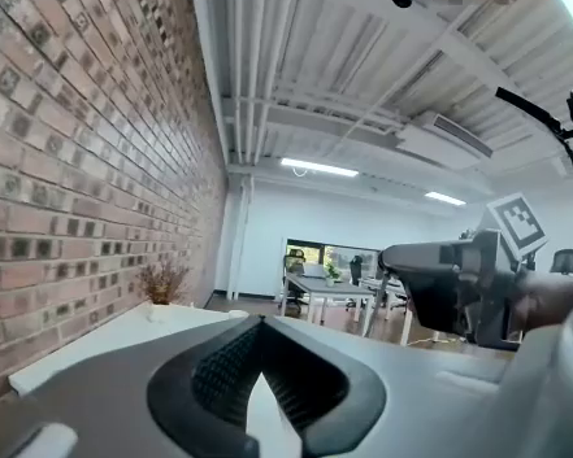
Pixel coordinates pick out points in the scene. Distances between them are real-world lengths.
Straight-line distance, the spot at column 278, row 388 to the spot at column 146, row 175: 92.0 centimeters.
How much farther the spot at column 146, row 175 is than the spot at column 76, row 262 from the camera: 34.3 centimeters.
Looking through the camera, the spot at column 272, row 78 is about 143.4 centimeters away.
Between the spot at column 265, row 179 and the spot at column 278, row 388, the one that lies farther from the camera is the spot at column 265, row 179.
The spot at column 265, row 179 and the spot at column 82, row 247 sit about 333.0 centimeters from each other.
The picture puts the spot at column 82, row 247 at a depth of 38.5 centimeters.
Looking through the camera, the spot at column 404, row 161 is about 311.1 centimeters away.
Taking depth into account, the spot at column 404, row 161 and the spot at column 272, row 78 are 273.7 centimeters apart.
